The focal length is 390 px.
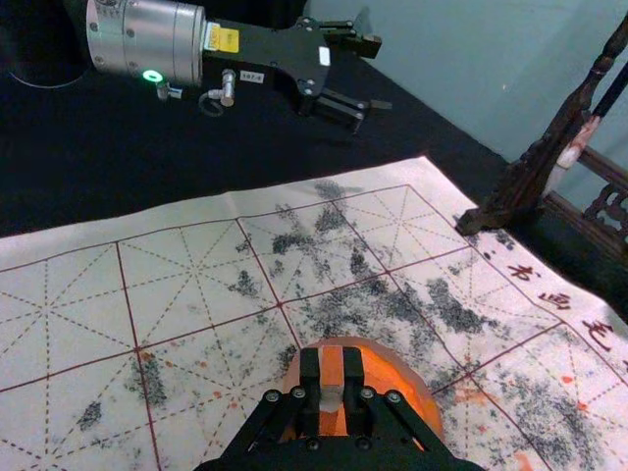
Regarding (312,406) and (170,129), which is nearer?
(312,406)

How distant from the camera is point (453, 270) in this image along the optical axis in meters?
0.335

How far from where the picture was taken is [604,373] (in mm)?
268

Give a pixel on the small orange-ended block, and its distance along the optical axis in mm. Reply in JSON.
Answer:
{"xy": [333, 368], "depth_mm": 146}

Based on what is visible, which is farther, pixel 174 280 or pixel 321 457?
pixel 174 280

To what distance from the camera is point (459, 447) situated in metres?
0.225

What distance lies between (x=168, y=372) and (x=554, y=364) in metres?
0.261

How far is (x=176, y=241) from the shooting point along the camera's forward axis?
31.3 cm

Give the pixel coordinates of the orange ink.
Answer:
(397,386)

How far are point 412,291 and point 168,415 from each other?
196 millimetres

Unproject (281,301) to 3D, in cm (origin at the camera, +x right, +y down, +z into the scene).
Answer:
(-2.2, 4.9, 28.5)

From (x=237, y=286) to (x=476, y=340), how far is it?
181mm

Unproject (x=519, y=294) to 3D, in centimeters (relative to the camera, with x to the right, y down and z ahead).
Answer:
(17.4, 5.0, 32.1)

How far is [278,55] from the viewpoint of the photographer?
0.948 ft

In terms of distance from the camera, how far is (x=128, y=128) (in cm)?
42.2

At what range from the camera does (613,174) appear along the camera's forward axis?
28.5 centimetres

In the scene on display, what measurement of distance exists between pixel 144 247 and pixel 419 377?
224 millimetres

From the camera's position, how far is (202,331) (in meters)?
0.261

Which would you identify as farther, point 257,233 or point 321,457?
point 257,233
